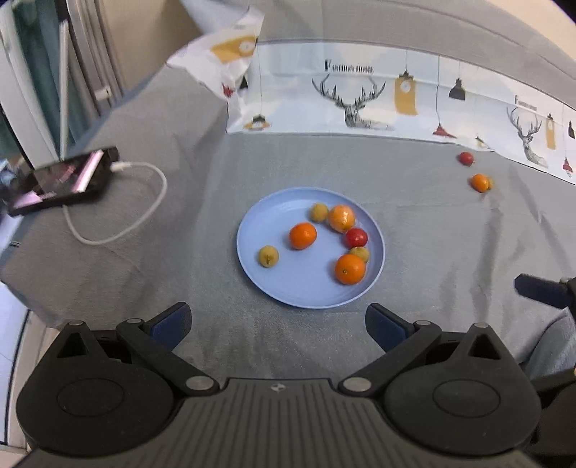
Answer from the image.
**Question:** distance camera the phone at (61,178)
Give it in cm. Tell me briefly.
**Answer:** 21.7 centimeters or so.

**Question:** What is the depth separation between the light blue plate at (273,288) and the orange at (480,182), the farther of the two (cm)? Tell me briefly.
**Answer:** By about 11.1 centimeters.

**Question:** Which object, the red fruit at (356,238) or pixel (489,214), has more distance to the camera? Answer in a sentence.
**Answer:** Pixel (489,214), it's more distant.

**Question:** Checking: how far is pixel (327,303) from my camera right now (cm)? Tell me briefly.
**Answer:** About 31.4 centimeters.

**Question:** Could you estimate how far pixel (329,88) is from the camera (cm)? Answer in a sentence.
**Answer:** It's about 59.6 centimeters away.

**Question:** How far off is pixel (502,320) from whoever took this picture (cm)? Answer in a sentence.
**Answer:** I'd say 27.6 centimeters.

